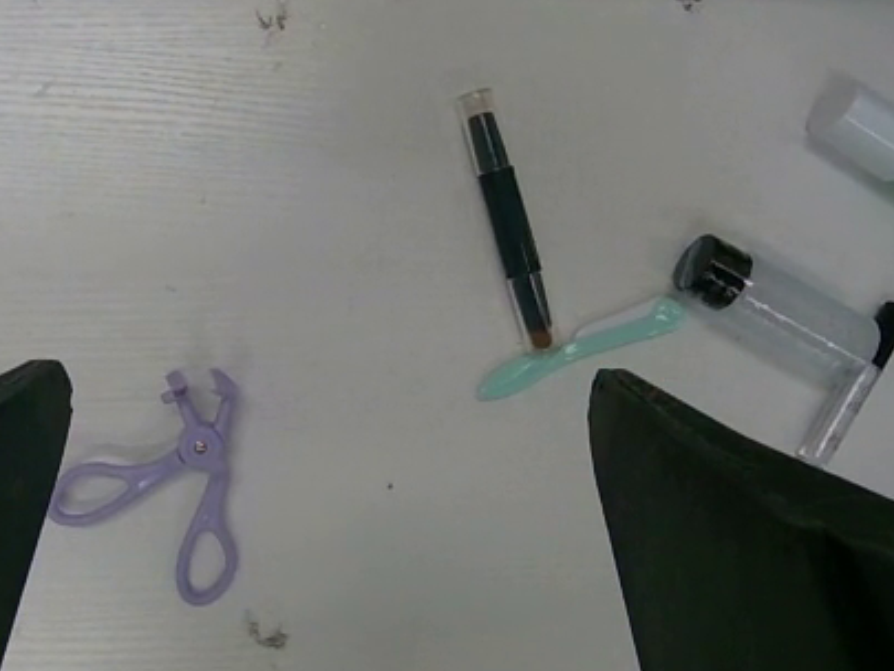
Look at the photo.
In image terms, is the black cap at pixel (714, 270) left of the end effector?
No.

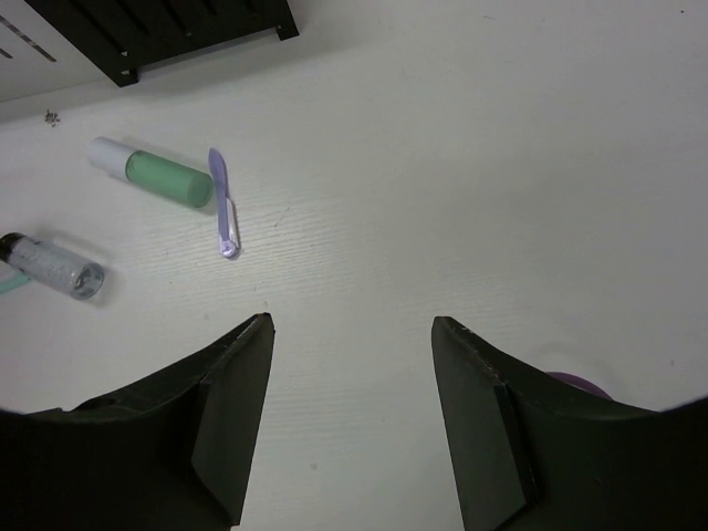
In image terms, is the vial at pixel (45, 262) left of the end effector?
Yes.

